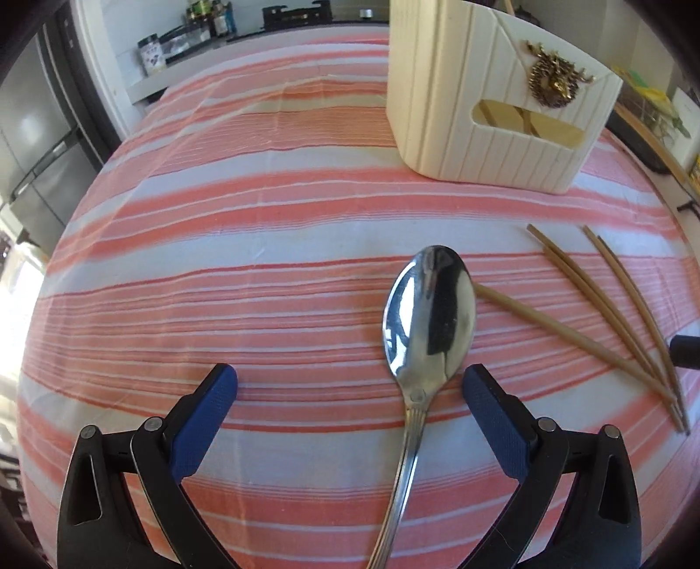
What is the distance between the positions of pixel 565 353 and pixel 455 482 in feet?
0.290

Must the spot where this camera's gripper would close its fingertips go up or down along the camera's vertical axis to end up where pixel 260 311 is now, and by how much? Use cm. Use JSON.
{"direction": "up", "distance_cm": 2.4}

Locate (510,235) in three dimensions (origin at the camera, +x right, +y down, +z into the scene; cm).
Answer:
(10.0, -3.3, 14.3)

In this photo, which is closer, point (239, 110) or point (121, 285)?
point (121, 285)

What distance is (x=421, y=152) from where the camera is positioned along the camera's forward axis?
0.510ft

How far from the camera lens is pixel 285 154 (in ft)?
0.599

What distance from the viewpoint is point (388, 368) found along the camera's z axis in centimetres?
11.1

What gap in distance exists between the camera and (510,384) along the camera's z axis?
0.104 meters

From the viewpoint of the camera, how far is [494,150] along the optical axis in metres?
0.139

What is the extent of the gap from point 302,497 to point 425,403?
0.065 meters

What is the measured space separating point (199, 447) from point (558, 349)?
6.57 inches

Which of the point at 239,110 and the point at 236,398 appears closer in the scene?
the point at 236,398

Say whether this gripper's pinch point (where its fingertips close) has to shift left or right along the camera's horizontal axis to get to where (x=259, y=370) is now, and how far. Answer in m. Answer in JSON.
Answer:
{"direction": "left", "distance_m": 0.039}

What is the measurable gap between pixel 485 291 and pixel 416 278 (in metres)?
0.044

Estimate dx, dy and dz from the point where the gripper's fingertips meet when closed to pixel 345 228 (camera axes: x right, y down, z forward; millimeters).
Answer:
(-1, -69, 16)

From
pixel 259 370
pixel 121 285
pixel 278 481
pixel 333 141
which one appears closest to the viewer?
pixel 278 481

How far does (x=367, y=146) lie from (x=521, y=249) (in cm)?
13.2

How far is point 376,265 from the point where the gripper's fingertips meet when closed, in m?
0.049

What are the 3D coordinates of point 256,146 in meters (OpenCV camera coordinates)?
(-0.075, -0.118, 0.191)

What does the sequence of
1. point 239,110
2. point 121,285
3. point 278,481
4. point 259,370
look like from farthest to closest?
1. point 239,110
2. point 121,285
3. point 259,370
4. point 278,481

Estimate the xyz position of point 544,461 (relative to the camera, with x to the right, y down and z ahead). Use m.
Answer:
(0.052, 0.046, 0.046)

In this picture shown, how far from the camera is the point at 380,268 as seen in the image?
13.4 cm

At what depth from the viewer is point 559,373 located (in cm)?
10.2

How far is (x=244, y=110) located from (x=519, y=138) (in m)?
0.264

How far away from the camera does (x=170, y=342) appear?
11.8 cm

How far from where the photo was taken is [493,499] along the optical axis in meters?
0.079

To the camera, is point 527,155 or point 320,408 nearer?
point 320,408
